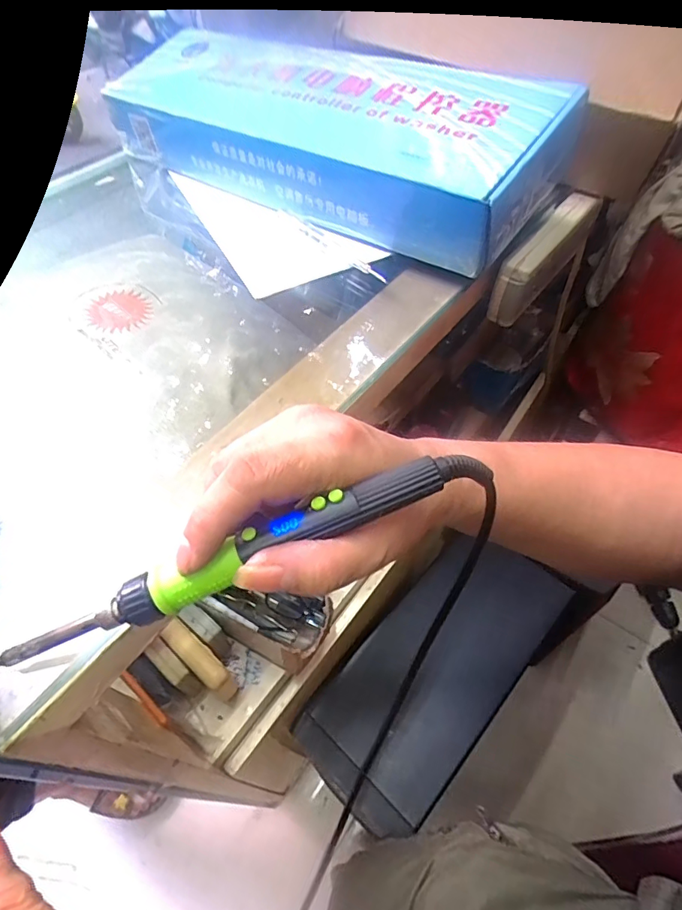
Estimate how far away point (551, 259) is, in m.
0.443
